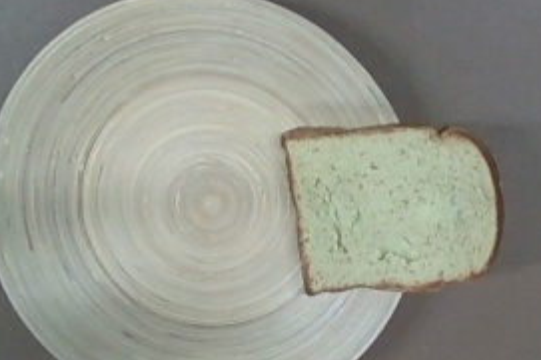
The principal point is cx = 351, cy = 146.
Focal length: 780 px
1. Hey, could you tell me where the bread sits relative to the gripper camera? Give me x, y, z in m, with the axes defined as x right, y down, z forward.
(0.032, 0.040, 0.506)
